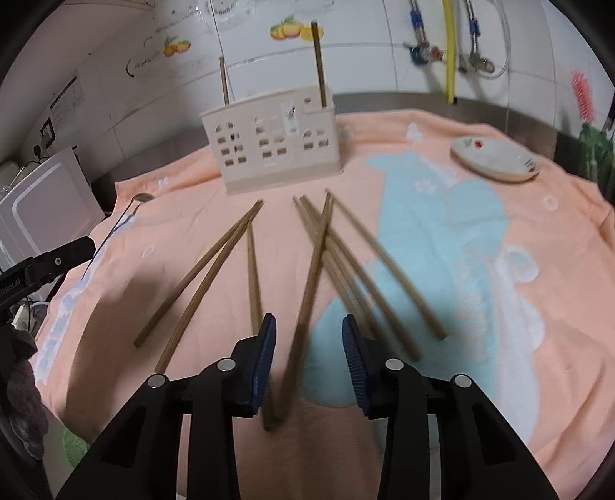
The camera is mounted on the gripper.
Prompt: What depth does the camera see the spot at pixel (495, 369) at? I need it in inches. Answer in a sentence.
Response: The camera is 4.3 inches from the spot at pixel (495, 369).

Prompt: Estimate, in the real 3D scene, the distance from the spot at pixel (376, 204) to the spot at pixel (495, 369). I need it in inches. Tell me briefly.
Response: Best guess: 8.7 inches.

Prompt: What's the depth to the spot at pixel (322, 433)? I need it in inches. Tell me briefly.
Response: About 4.4 inches.

Prompt: Length of the straight line joining the spot at pixel (364, 460) and the spot at pixel (322, 433)? I need it in inches. Tell me briefly.
Response: Straight line: 1.2 inches.

Prompt: Need depth of the spot at pixel (444, 164) from the camera. I need it in inches. Tell me briefly.
Response: Roughly 13.3 inches from the viewpoint.

